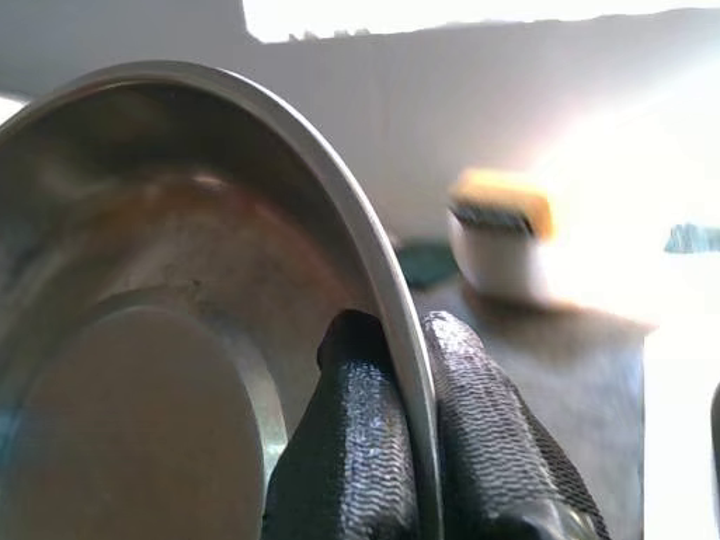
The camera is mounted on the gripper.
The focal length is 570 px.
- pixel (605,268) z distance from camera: 37.3 cm
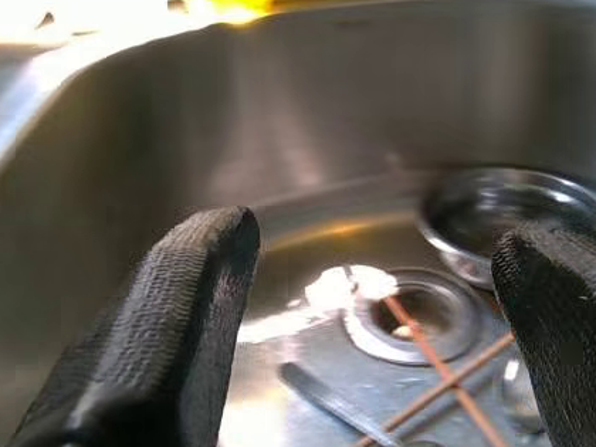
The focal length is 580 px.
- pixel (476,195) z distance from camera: 52.5 cm
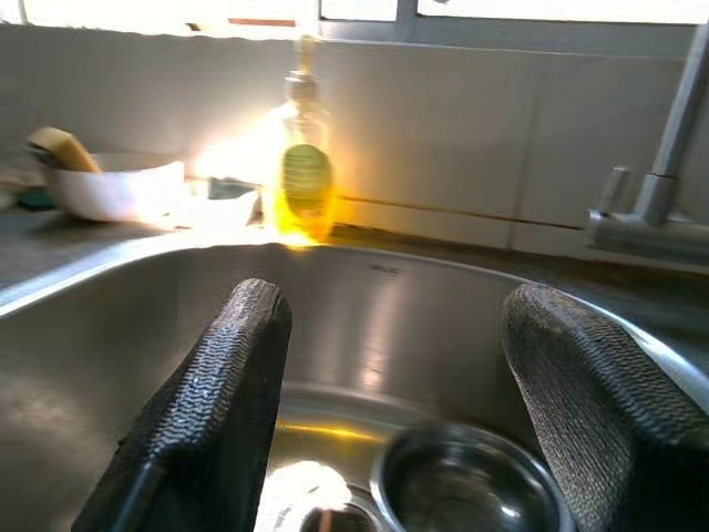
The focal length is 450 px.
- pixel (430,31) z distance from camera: 46.8 cm
